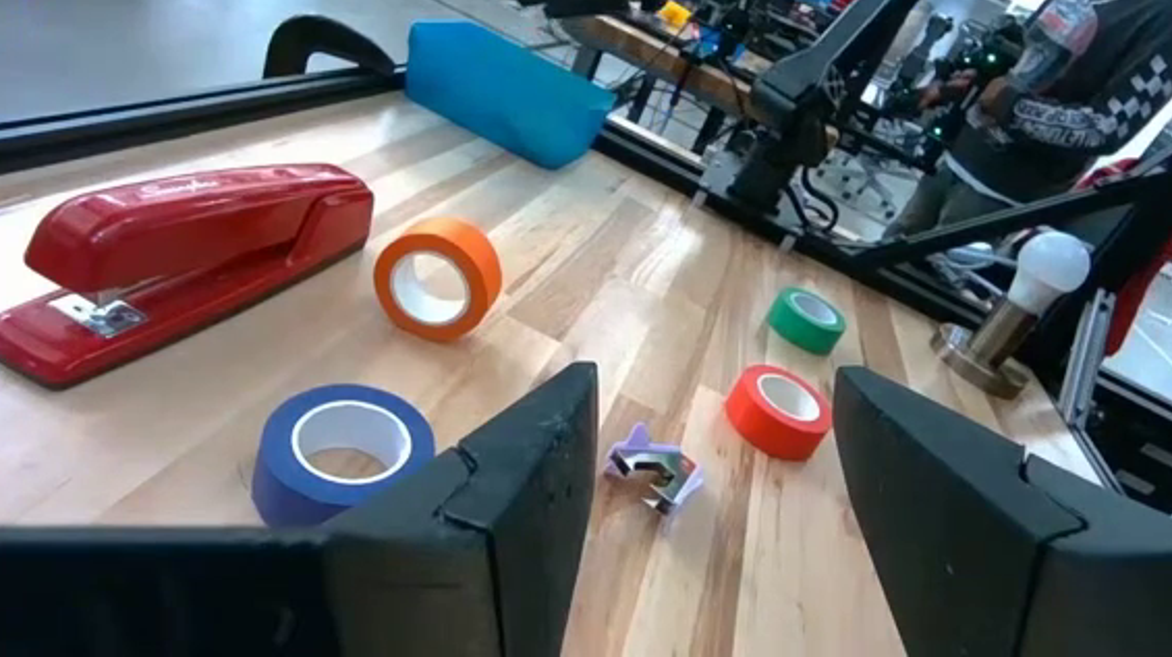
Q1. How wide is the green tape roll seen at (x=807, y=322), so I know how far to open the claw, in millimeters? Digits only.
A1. 61

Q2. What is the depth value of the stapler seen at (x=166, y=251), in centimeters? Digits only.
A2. 27

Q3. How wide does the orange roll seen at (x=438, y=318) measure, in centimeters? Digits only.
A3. 7

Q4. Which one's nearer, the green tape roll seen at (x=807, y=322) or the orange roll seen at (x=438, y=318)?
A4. orange roll

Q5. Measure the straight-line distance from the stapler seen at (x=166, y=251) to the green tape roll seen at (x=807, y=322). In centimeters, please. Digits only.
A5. 42

